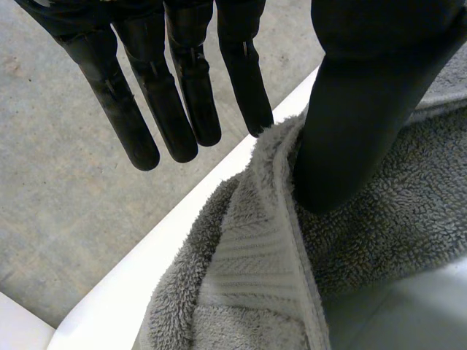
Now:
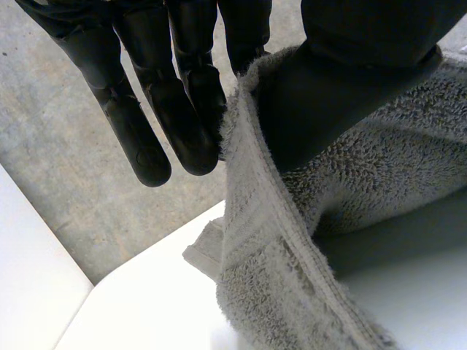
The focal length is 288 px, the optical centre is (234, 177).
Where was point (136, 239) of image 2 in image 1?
[91, 270]
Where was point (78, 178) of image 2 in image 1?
[11, 224]
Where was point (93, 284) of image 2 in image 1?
[54, 327]
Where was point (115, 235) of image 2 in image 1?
[67, 272]
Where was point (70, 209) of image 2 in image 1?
[10, 258]
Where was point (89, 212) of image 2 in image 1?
[32, 256]
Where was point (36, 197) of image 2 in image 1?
out of view
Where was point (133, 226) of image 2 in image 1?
[84, 258]
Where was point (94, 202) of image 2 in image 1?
[35, 244]
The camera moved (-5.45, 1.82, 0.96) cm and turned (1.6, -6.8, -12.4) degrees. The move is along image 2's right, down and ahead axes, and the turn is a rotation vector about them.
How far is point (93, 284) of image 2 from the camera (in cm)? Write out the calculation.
Match in image 1: (54, 327)
Lens distortion: small
Corrected for the turn = (54, 327) rotated by (-1.6, 6.8, 12.4) degrees = (70, 290)
Shift in x = 70 − 93 = -23 px
Pixels from centre = 70 − 234 = -164 px
Depth = (focal length × move right − pixels from centre × move ahead) ÷ shift = (288 × (-5.45) − (-164) × 0.96) ÷ (-23) = (-1569.6 − (-157.44)) ÷ (-23) = -1412.16 ÷ (-23) = 61.4 cm
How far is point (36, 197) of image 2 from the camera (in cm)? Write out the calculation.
Match in image 1: out of view, so can't triangulate
Depth ≈ 57.1 cm
